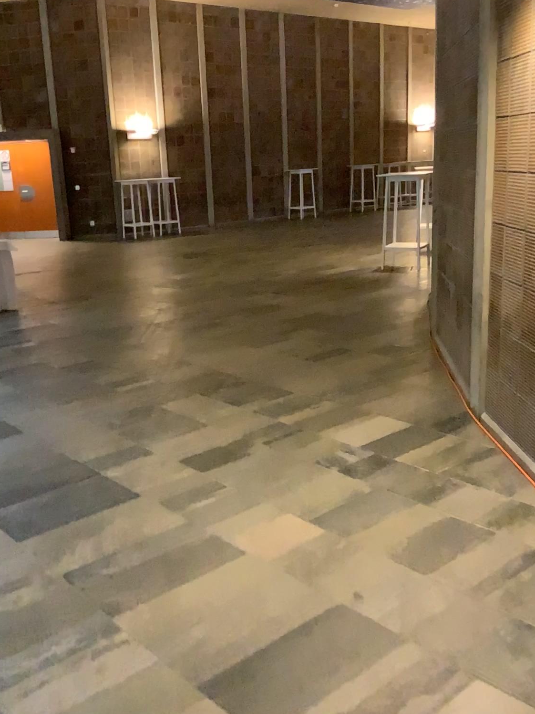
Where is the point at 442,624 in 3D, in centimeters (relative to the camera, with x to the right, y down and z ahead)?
(54, 83, 241)

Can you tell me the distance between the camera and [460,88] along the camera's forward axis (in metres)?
4.42

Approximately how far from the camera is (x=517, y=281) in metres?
3.55

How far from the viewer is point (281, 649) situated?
2307 millimetres

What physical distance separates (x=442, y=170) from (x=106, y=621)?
139 inches

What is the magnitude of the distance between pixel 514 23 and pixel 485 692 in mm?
2813

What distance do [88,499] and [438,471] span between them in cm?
159

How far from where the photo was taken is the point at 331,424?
13.8ft

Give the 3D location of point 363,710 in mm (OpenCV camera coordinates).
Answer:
(254, 934, 2047)

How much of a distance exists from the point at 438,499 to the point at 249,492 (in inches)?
32.0

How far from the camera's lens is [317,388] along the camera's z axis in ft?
15.7

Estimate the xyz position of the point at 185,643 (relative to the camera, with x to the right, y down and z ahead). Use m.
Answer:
(-0.25, 0.88, 2.35)

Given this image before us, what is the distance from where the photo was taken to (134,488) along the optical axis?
11.3ft

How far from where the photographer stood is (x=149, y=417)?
4385 mm

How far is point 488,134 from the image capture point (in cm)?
400

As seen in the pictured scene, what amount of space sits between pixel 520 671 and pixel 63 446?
2563 mm

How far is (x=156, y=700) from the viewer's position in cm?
211
